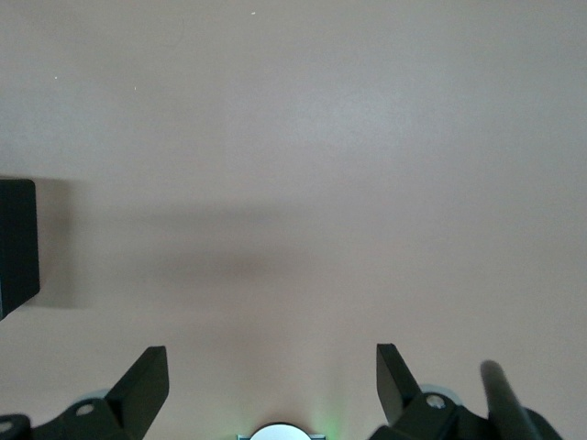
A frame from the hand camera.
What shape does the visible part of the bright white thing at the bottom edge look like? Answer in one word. Semicircle
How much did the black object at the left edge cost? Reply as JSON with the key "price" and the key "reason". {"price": null, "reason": "The photo can't show what the object cost, so I can't tell."}
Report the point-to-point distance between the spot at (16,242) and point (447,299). 31.0 inches.
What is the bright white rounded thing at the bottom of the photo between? It is between the two black gripper parts at the bottom left and bottom right.
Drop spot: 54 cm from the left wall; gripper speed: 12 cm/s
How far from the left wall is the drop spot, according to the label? The label puts the drop spot 54 cm from the left wall.
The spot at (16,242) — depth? 23.8 inches.
